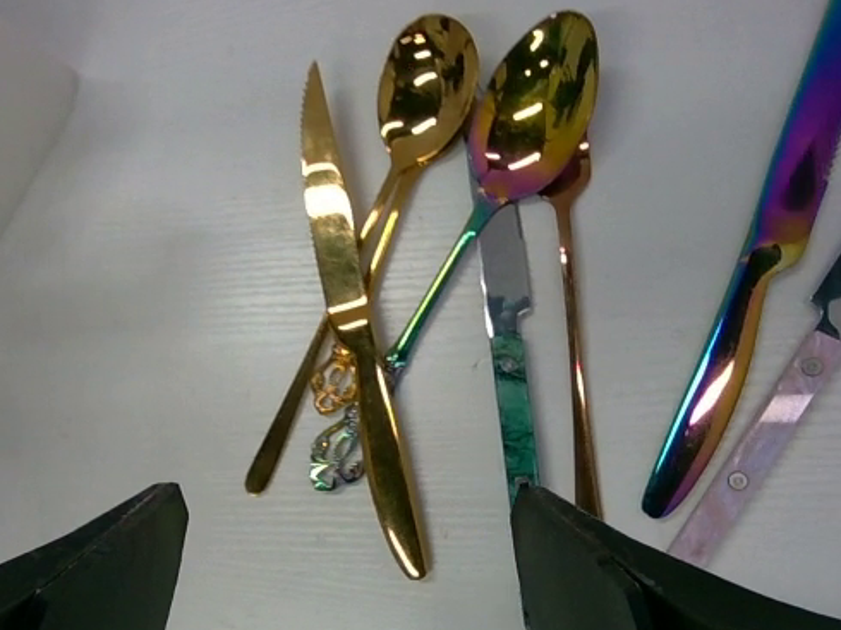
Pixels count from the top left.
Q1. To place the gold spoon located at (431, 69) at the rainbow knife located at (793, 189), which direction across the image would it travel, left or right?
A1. Right

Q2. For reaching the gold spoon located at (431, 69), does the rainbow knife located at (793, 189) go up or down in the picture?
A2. Up

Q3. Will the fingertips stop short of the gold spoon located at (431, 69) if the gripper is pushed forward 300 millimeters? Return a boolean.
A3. False

